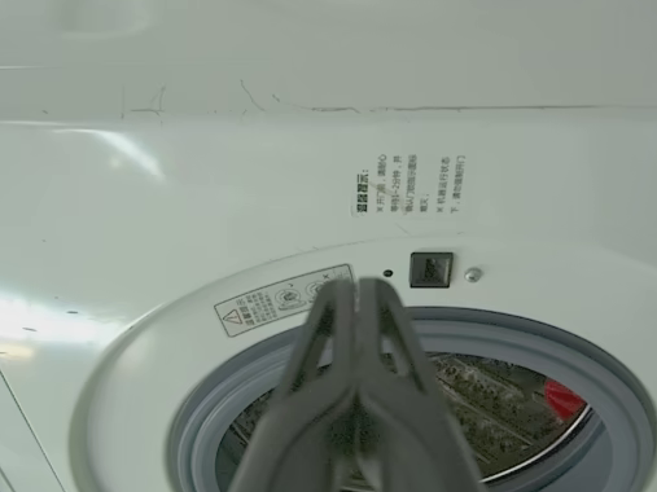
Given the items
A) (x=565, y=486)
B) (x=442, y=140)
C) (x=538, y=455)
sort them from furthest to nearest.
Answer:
1. (x=538, y=455)
2. (x=565, y=486)
3. (x=442, y=140)

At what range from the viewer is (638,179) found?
0.902 feet

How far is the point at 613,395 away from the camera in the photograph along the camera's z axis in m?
0.39

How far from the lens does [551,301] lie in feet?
1.13

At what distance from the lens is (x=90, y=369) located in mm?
363

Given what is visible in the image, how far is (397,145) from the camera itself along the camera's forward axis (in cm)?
26.9

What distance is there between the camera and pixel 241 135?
269 mm

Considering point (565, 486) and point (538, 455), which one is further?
point (538, 455)

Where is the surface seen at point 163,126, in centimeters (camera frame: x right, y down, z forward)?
(-6.8, -5.0, 26.8)

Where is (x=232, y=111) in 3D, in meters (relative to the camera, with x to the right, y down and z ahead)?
(-0.040, -0.056, 0.267)

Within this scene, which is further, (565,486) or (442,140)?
(565,486)

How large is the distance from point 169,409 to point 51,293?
120 mm

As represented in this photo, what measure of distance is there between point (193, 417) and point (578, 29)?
32.1 cm

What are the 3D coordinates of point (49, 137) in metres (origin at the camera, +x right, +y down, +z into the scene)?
(-0.117, -0.046, 0.272)

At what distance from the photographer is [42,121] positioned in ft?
0.88

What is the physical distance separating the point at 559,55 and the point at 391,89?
89mm

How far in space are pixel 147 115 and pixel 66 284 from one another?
0.350 ft

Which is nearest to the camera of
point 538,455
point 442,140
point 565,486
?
point 442,140

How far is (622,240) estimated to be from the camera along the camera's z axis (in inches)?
11.58

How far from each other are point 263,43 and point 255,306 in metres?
0.14

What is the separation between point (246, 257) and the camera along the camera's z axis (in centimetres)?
30.7

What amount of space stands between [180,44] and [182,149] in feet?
0.27
